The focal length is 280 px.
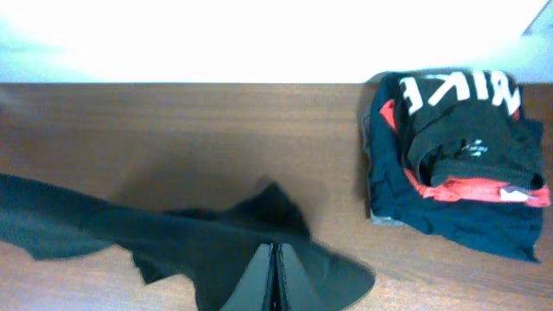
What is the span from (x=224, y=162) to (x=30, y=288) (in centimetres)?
45.7

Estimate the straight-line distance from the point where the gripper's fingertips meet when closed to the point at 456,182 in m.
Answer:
0.453

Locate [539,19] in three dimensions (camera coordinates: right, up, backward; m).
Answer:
(0.443, 0.226, -0.466)

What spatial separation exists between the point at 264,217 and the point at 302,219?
0.074m

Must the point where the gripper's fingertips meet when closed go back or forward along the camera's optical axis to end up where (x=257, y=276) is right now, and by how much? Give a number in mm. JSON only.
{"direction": "back", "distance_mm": 27}

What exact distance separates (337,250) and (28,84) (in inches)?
39.27

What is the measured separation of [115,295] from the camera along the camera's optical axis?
0.526 metres

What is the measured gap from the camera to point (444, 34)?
51.7cm

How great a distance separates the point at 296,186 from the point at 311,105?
0.199m

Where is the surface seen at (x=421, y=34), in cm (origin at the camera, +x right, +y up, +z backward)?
(27.7, 22.6, -52.4)

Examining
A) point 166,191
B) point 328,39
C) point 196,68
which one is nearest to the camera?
point 328,39

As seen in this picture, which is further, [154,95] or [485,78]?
[154,95]

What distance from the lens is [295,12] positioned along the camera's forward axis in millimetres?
515

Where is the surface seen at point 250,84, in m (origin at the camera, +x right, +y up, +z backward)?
(-0.060, 0.178, -0.708)

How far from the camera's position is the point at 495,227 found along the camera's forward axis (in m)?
0.445

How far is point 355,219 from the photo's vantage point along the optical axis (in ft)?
1.720

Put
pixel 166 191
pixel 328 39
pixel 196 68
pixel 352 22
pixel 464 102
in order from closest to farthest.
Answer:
pixel 464 102 → pixel 352 22 → pixel 328 39 → pixel 166 191 → pixel 196 68

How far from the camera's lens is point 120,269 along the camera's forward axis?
1.794ft

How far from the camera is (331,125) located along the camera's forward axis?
0.621 m

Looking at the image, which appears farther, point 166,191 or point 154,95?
point 154,95

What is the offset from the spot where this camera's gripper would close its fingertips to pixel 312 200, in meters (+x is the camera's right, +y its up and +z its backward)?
(0.076, -0.056, -0.459)

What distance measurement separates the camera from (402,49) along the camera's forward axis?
56.0 centimetres

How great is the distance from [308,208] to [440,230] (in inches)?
8.90

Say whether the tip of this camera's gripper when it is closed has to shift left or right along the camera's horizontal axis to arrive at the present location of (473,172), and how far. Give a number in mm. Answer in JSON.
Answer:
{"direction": "right", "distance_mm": 303}

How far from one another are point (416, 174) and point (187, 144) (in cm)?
48.2

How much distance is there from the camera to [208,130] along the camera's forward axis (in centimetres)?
66.5
